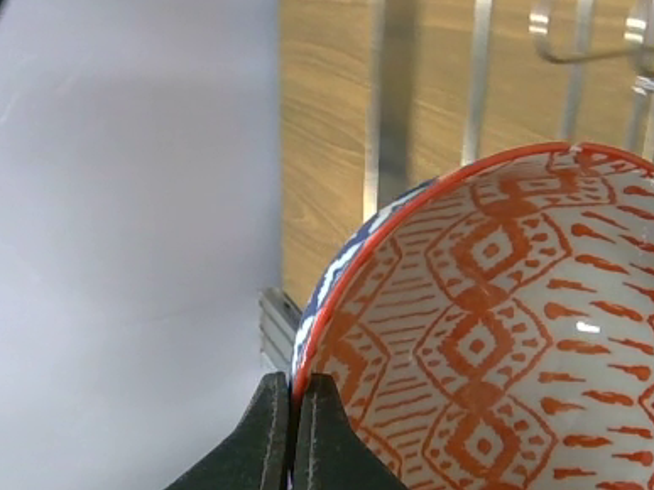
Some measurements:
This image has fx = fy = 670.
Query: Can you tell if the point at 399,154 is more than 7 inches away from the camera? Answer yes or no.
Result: yes
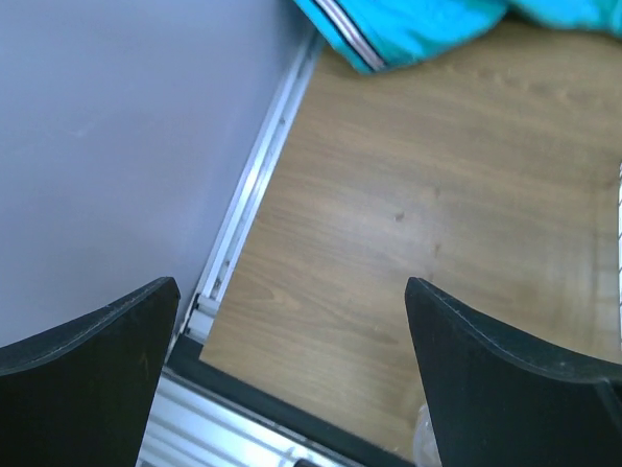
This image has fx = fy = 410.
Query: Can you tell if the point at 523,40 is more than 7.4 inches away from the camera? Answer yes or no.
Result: yes
